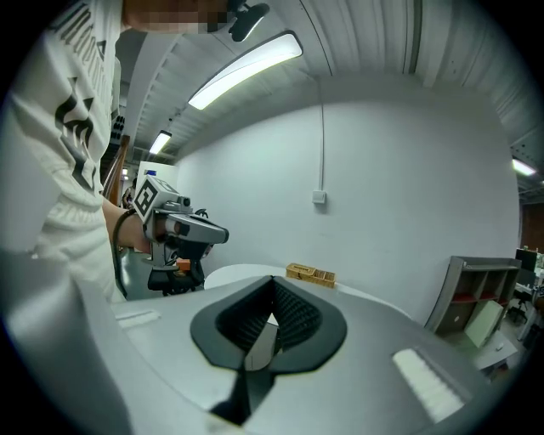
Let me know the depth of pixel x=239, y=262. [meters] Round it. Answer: Looks like 1.4 m.
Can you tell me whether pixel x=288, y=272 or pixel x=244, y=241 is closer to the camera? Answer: That would be pixel x=288, y=272.
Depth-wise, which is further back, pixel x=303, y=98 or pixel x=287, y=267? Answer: Pixel x=303, y=98, it's more distant.
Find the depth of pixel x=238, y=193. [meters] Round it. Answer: 1.4 m or so.
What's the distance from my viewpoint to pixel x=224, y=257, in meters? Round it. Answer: Roughly 1.5 m.
